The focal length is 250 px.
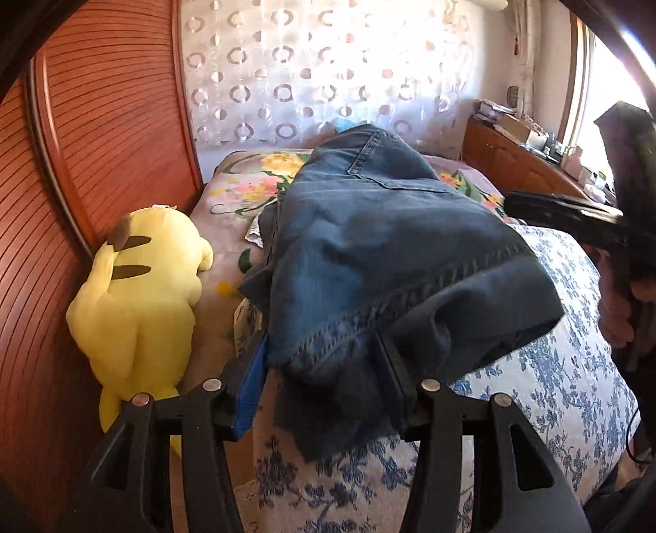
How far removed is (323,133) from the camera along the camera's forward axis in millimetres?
1651

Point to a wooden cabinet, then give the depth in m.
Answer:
[513,160], 1.245 m

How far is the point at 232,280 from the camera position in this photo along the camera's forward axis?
1.594 feet

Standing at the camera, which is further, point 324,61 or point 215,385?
point 324,61

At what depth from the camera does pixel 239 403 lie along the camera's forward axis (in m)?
0.070

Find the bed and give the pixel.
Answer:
[554,369]

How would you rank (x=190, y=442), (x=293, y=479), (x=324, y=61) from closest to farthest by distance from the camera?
(x=190, y=442), (x=293, y=479), (x=324, y=61)

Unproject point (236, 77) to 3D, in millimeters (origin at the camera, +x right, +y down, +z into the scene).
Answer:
(-581, -1342, 1255)

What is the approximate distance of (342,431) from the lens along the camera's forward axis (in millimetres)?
116

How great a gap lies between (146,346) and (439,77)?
2197 mm

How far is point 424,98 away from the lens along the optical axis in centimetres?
144.2

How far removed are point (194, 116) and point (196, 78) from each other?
0.985 ft

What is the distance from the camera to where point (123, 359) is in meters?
0.254

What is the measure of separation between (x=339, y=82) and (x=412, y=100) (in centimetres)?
56.1

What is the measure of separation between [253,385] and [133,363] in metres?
0.316

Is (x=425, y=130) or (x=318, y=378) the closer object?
(x=318, y=378)

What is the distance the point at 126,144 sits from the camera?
42.1 centimetres

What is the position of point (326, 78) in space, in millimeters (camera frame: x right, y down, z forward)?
(29, -1355, 1355)

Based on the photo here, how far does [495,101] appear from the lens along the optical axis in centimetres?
137.7
